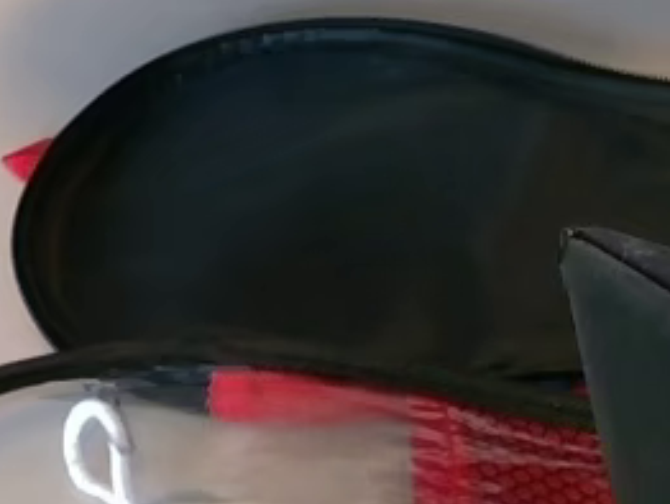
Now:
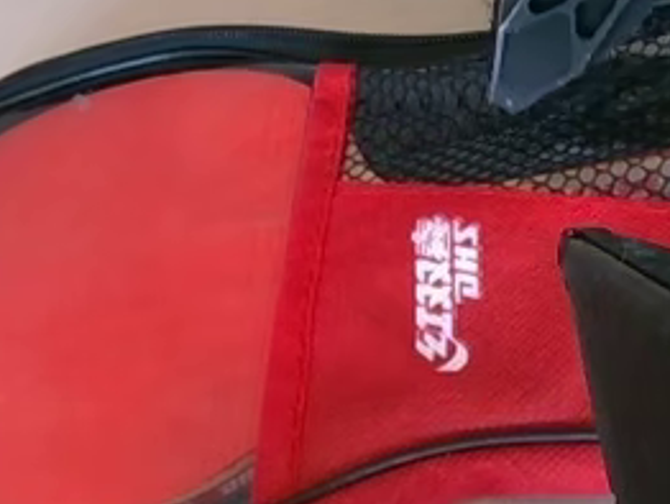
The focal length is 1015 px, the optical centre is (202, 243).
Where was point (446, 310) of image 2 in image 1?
hidden
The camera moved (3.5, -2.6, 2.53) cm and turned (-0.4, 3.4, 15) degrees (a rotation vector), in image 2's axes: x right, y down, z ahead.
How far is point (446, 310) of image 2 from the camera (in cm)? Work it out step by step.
In image 1: hidden, so can't triangulate
Depth ~ 22.7 cm
